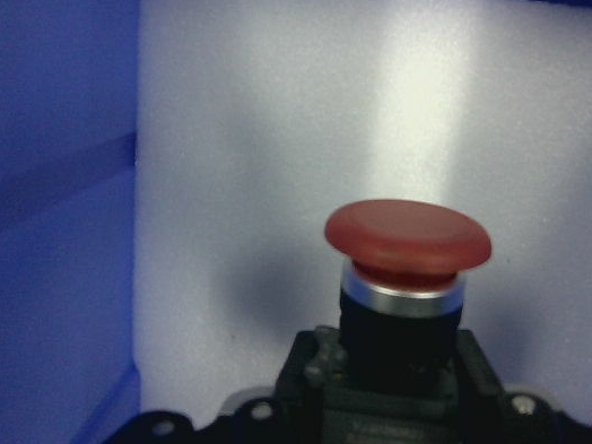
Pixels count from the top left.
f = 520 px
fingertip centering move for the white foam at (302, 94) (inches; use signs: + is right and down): [-1.0, -3.3]
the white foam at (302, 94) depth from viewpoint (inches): 6.6
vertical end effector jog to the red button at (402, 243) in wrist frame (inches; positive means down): -1.8
